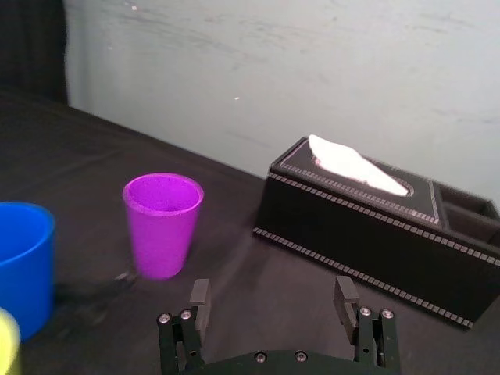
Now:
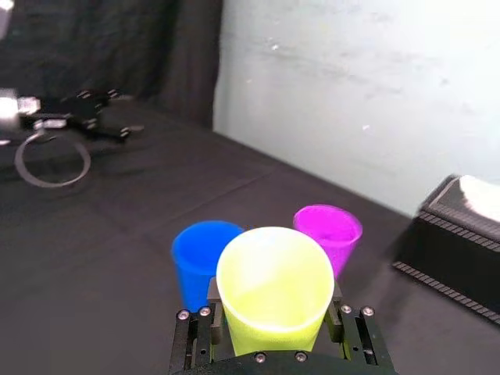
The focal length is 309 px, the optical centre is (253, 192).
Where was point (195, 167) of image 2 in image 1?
[26, 143]
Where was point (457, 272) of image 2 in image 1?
[307, 229]
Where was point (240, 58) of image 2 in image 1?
[94, 19]
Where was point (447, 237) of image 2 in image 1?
[296, 195]
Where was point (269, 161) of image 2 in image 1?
[128, 134]
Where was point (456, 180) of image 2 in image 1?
[307, 141]
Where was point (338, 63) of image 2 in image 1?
[203, 30]
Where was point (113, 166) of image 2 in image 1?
out of view
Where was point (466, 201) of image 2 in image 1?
[314, 159]
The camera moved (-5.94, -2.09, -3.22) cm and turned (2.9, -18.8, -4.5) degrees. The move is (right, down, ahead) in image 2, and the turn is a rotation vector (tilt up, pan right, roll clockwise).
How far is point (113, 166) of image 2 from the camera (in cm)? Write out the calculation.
Match in image 1: out of view, so can't triangulate
Depth ≈ 52.8 cm
